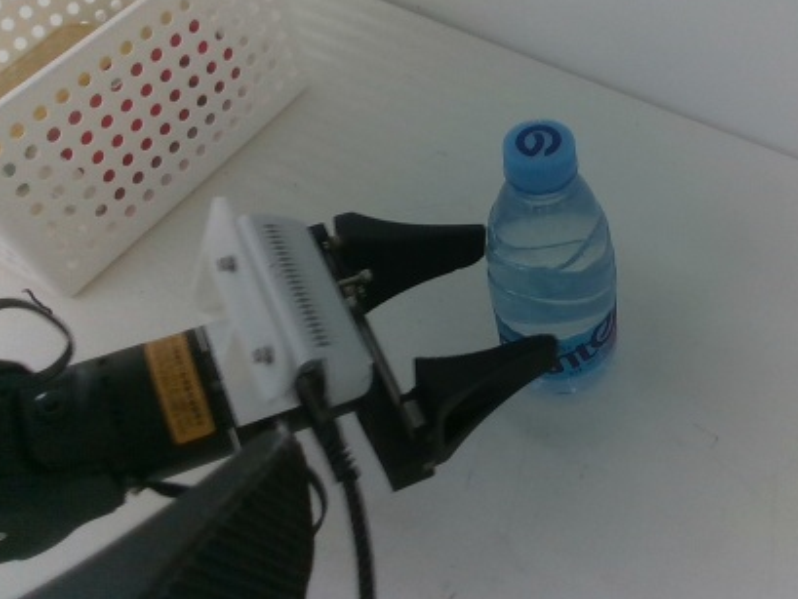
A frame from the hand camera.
the bottle at 551,246 aperture needed (cm)	5.9
the bottle at 551,246 distance from the basket at 47,176 (cm)	28.4
the blue cap at 541,159 width across (cm)	3.1
farther one between the bottle at 551,246 and the basket at 47,176	basket
